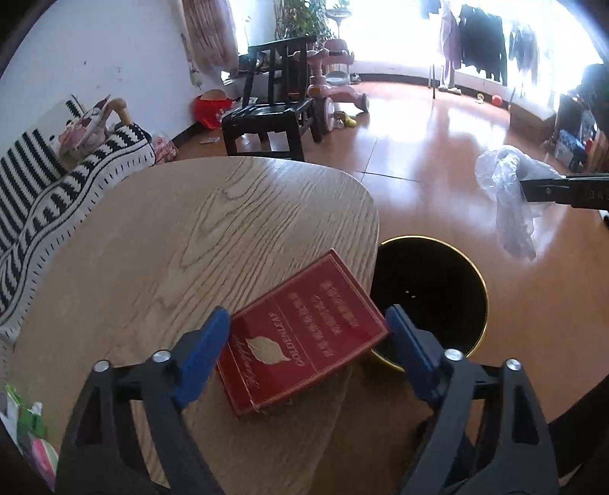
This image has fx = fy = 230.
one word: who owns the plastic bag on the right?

Unknown

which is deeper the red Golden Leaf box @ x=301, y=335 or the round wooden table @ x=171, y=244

The round wooden table sits farther back.

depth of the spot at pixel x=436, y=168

About 0.954 m.

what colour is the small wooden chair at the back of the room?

black

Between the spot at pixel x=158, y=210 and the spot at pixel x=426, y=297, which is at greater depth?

Probably the spot at pixel x=426, y=297.

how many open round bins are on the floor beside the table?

There is one open round bin beside the table.

